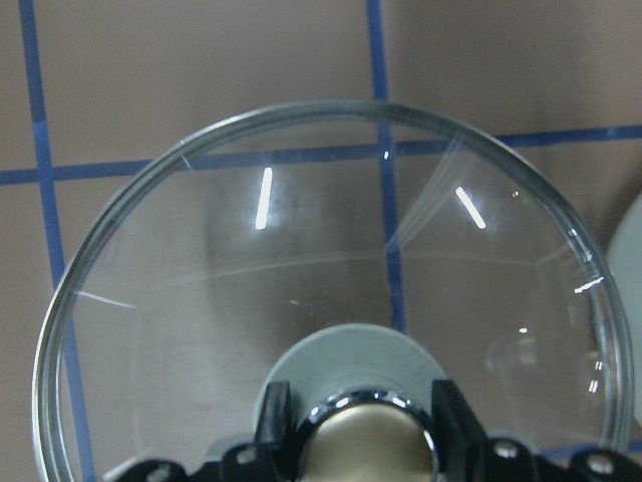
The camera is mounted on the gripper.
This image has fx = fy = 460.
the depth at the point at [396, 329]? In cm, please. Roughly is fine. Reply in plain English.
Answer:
34 centimeters, roughly.
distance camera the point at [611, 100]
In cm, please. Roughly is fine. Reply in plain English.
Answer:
The point at [611, 100] sits about 33 centimeters away.
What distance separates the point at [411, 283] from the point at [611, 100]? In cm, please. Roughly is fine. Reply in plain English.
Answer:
Around 19 centimeters, point to point.
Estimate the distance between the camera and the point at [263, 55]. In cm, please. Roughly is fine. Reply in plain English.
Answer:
Roughly 32 centimeters from the viewpoint.
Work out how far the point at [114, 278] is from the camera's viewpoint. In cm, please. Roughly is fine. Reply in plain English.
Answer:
It's roughly 33 centimeters from the lens.
